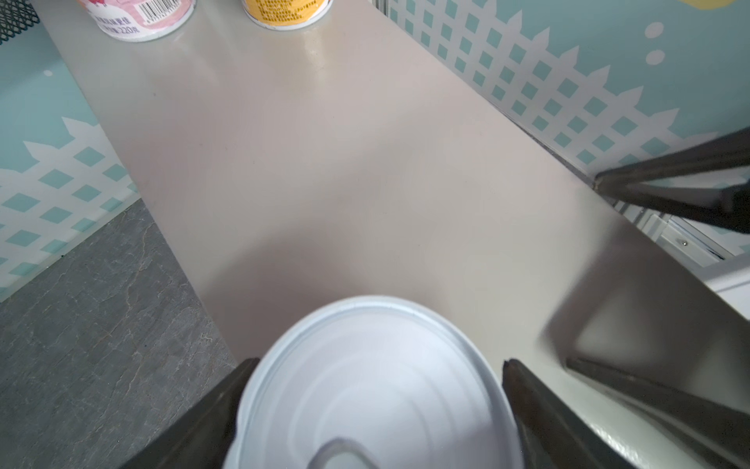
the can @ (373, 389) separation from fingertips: 2.0cm.
